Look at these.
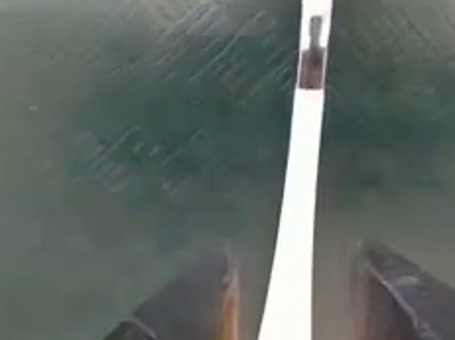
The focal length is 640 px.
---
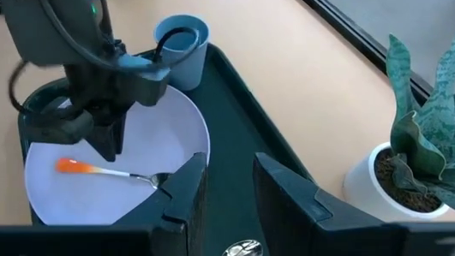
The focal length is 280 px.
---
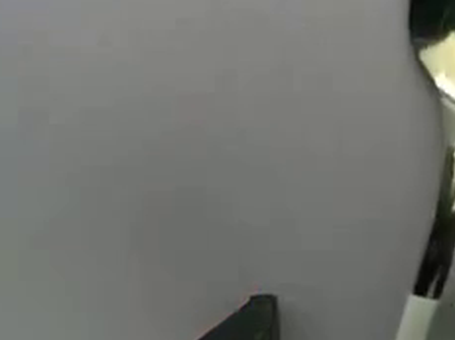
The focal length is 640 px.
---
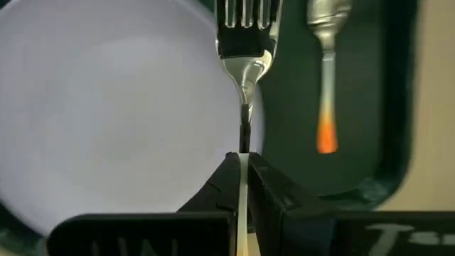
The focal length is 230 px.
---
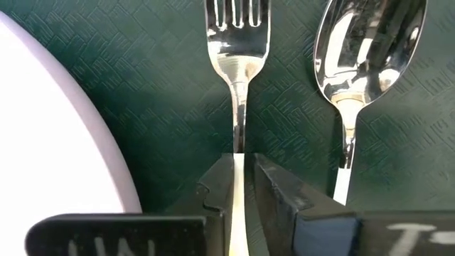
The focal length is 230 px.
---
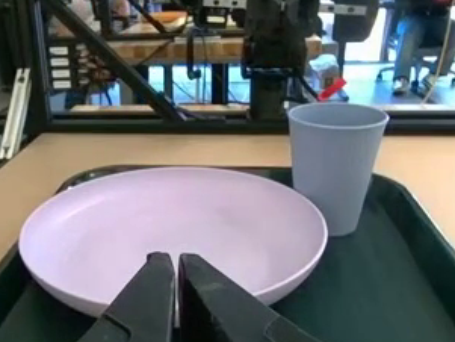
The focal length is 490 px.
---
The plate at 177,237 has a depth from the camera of 440 mm.
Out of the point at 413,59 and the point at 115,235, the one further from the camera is the point at 413,59.
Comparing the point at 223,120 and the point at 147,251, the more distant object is the point at 223,120.
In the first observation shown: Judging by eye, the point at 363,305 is 96 mm from the camera.
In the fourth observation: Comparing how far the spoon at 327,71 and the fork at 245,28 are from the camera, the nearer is the fork.
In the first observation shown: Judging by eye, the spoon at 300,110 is 131 mm from the camera.
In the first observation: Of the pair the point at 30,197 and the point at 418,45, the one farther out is the point at 30,197.
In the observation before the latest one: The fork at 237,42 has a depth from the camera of 98 mm.
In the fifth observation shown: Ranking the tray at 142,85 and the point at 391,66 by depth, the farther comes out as the tray at 142,85.
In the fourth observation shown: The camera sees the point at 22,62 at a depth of 204 mm.
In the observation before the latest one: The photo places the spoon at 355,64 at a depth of 96 mm.
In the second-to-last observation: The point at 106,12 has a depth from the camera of 110 mm.
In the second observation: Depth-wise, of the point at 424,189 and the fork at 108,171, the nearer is the point at 424,189.
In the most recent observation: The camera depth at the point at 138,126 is 770 mm.
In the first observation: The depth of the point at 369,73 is 126 mm.
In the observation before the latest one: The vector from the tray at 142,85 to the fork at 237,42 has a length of 52 mm.
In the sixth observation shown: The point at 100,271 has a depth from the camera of 389 mm.
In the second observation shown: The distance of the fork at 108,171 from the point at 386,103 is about 476 mm.
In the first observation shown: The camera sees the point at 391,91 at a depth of 127 mm.
